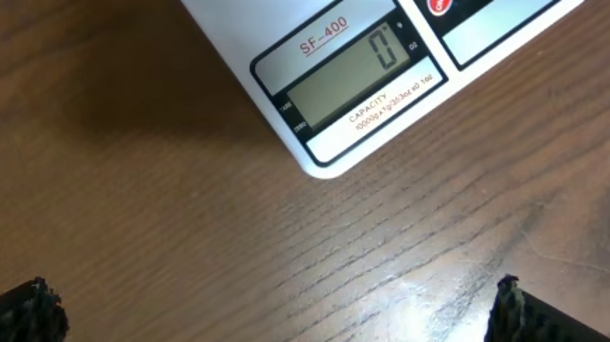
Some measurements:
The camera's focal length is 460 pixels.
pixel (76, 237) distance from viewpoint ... 21.3 cm.
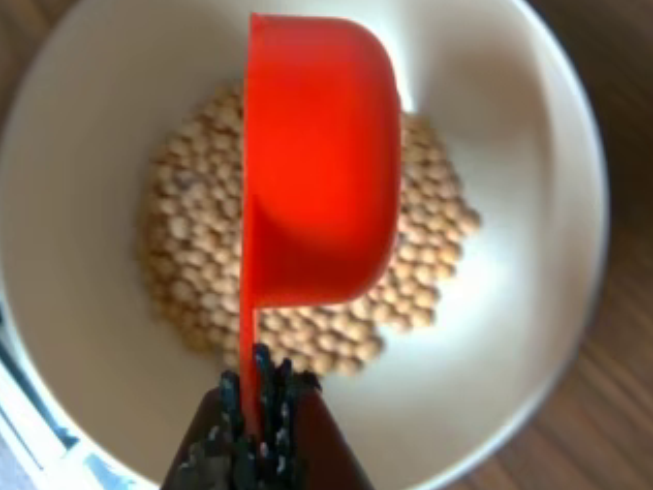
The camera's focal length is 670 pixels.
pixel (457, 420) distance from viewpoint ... 18.5 cm.
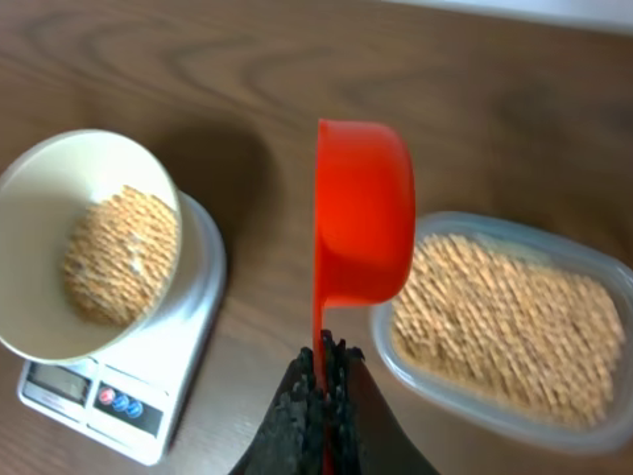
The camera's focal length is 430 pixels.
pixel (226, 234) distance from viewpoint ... 38.8 cm.
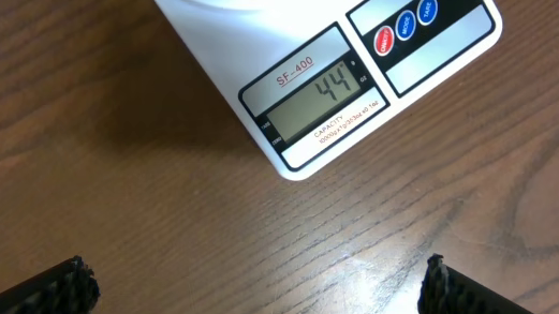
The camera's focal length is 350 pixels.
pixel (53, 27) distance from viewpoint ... 20.7 cm.
